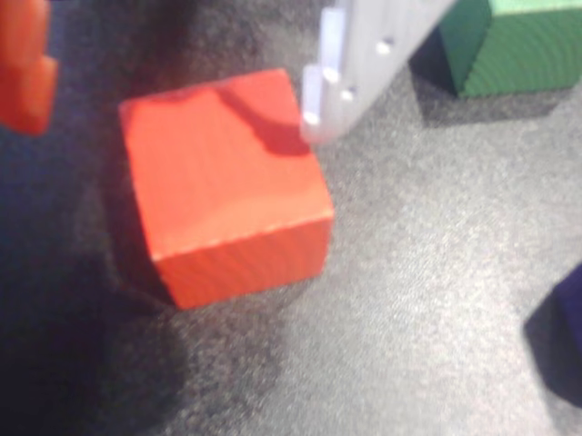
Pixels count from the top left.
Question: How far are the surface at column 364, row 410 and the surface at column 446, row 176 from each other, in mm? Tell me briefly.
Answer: About 56 mm apart.

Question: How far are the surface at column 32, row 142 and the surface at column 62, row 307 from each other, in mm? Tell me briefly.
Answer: About 43 mm apart.

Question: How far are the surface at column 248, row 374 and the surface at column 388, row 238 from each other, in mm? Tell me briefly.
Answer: About 42 mm apart.

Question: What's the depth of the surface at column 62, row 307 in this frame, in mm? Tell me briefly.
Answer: Roughly 123 mm.

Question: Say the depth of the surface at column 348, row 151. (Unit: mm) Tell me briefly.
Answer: About 140 mm.

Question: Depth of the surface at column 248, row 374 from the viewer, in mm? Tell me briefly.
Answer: Estimated at 119 mm.

